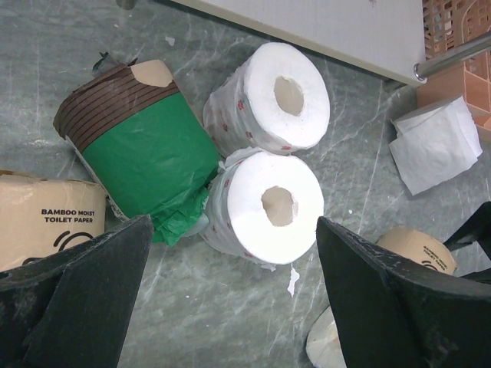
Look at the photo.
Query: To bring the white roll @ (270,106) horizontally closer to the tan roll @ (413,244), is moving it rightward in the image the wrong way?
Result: no
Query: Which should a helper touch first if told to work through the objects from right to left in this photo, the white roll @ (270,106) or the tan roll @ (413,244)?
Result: the tan roll
